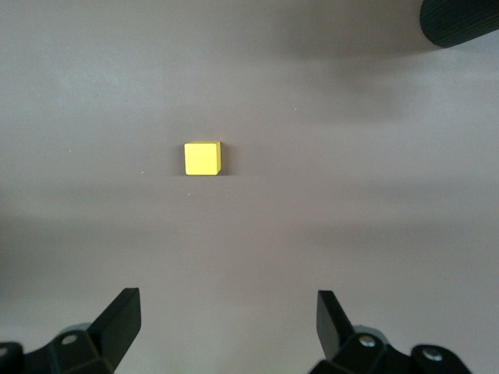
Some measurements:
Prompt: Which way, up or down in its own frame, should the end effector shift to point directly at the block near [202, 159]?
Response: up

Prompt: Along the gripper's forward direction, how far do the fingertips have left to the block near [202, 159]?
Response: 318 mm

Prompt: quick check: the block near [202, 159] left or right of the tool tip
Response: left

